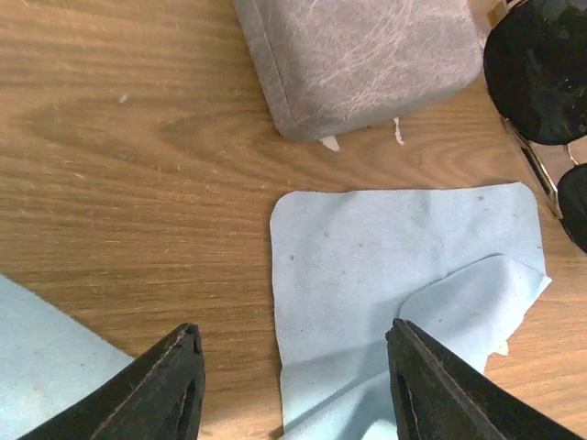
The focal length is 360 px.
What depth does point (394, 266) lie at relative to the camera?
0.138 meters

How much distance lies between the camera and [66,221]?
10.2 cm

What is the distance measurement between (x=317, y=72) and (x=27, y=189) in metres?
0.086

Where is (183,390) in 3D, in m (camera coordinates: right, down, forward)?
(-0.026, 0.040, 0.085)

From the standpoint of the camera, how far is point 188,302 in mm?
112

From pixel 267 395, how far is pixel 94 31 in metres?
0.127

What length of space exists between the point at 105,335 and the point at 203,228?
0.042 meters

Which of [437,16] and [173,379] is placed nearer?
[173,379]

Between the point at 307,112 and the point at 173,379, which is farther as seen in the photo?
the point at 307,112

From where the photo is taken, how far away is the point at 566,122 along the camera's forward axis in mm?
145

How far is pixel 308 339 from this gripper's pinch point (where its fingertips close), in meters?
0.030

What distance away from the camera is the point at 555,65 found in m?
0.135

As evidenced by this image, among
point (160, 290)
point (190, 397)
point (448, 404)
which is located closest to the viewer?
point (448, 404)

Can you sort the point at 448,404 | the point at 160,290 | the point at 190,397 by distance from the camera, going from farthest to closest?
the point at 160,290
the point at 190,397
the point at 448,404

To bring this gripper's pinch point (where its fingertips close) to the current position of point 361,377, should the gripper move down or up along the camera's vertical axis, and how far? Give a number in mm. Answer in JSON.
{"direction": "down", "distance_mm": 24}

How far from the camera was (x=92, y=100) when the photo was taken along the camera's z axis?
10.6 centimetres

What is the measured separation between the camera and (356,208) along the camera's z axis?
13.4cm

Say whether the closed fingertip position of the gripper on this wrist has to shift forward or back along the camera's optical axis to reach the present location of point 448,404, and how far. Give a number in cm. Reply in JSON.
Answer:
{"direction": "back", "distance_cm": 3.1}

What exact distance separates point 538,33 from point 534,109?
0.097 feet

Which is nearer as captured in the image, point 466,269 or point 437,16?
point 437,16

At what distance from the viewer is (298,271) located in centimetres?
12.5

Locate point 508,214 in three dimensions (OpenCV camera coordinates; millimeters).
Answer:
(97, -3, 162)

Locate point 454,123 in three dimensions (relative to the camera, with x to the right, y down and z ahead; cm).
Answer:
(6.9, -4.3, 15.4)

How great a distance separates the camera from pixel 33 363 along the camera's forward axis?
0.318 feet

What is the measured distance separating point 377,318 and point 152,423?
87mm

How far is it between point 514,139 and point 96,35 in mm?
174

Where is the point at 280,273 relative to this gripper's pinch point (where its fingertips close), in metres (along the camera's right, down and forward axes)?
(-0.006, -0.015, 0.027)
